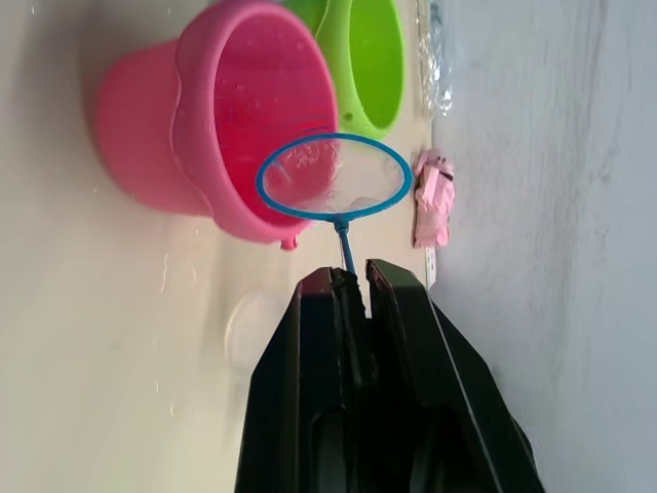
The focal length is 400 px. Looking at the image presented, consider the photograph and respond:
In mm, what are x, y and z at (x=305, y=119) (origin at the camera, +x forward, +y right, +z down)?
(234, -13, -72)

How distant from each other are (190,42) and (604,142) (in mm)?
746

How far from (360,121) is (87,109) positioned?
0.161 metres

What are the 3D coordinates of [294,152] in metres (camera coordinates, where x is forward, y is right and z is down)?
(0.191, -0.016, -0.043)

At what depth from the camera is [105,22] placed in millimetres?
214

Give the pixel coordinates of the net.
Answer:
(334,178)

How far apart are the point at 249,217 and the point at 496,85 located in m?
0.680

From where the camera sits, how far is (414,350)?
0.062m

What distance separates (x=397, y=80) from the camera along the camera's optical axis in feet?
1.070

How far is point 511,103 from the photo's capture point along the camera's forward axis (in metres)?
0.719

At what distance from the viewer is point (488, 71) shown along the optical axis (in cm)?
71.4

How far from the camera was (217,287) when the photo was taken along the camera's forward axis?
12.08 inches

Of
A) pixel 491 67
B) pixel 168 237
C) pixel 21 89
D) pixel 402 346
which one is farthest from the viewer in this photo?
pixel 491 67

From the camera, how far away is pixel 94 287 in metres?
0.224

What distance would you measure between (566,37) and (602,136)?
174 mm

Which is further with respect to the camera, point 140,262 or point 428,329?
point 140,262

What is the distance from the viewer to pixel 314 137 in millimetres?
197

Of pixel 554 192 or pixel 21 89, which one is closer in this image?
pixel 21 89
